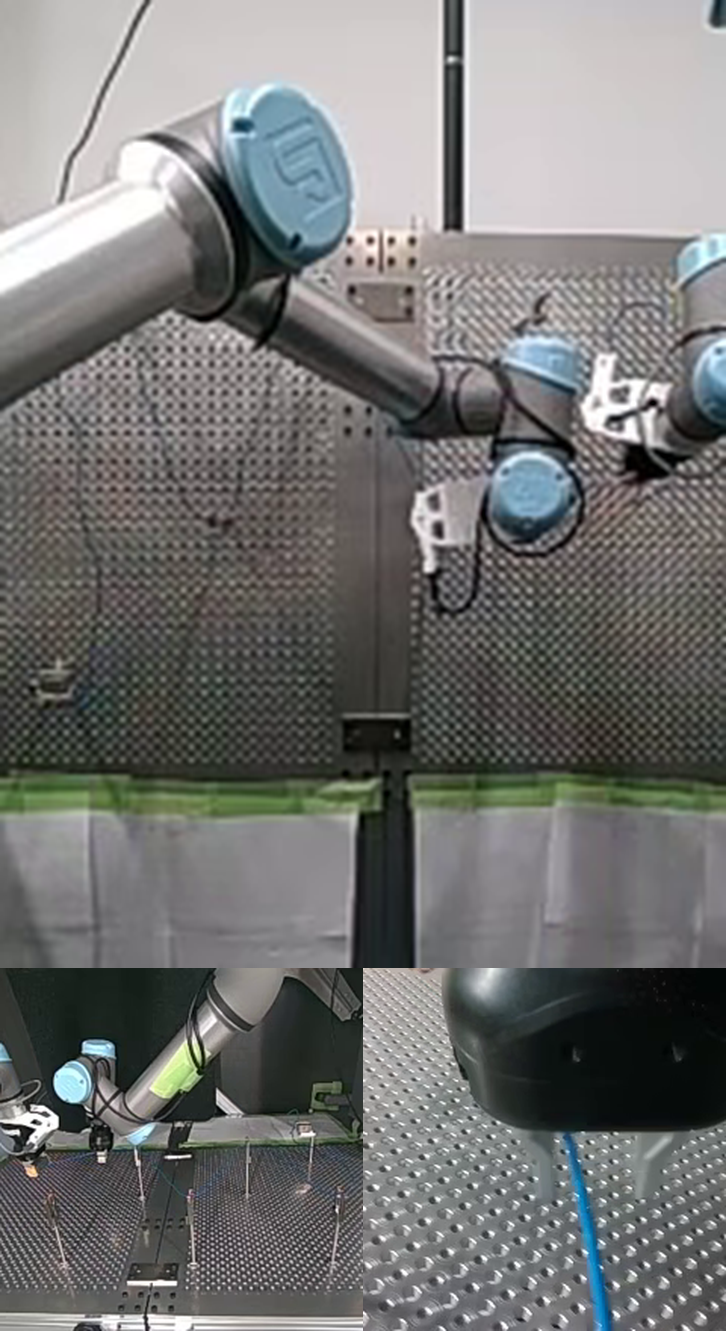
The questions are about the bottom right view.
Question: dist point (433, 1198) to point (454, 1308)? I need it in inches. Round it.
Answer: 3 in.

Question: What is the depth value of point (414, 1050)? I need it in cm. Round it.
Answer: 46 cm.

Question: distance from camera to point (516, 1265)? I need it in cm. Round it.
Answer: 28 cm.

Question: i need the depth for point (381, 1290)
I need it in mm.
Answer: 249 mm.

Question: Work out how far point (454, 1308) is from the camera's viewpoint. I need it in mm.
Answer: 246 mm.

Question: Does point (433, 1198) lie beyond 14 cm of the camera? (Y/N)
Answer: Y.

